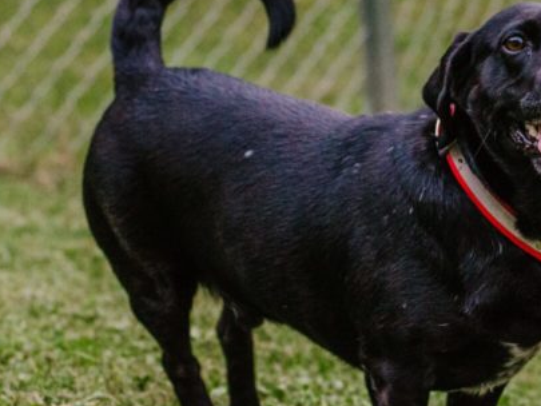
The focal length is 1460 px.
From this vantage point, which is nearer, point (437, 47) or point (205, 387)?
point (205, 387)

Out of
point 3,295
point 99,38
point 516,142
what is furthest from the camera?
point 99,38

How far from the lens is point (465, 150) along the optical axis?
9.55 feet

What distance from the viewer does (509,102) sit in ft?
9.05

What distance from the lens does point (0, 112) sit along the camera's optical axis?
5762mm

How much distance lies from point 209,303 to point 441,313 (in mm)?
1644

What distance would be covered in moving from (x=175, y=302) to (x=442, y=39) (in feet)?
12.0

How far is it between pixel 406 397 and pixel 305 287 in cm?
33

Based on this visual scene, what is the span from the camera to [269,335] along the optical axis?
4202 millimetres

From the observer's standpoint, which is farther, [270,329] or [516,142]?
[270,329]

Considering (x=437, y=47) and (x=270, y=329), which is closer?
(x=270, y=329)

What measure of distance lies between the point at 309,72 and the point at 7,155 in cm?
152

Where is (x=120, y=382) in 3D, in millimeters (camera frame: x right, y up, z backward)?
(-363, -437, -3646)

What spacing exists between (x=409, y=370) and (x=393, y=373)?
0.04 m

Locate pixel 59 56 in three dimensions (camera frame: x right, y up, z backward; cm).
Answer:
(-90, 63, -636)

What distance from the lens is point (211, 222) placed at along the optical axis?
10.4 feet

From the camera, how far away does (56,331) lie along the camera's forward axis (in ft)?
12.8

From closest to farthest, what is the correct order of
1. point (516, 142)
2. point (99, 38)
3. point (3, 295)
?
point (516, 142) < point (3, 295) < point (99, 38)

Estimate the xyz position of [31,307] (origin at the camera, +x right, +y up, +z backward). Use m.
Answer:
(-0.64, -0.28, -4.02)

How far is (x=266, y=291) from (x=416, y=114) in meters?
0.50

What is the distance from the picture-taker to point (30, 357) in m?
3.66

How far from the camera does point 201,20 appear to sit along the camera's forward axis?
679 centimetres

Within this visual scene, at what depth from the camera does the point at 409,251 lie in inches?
115
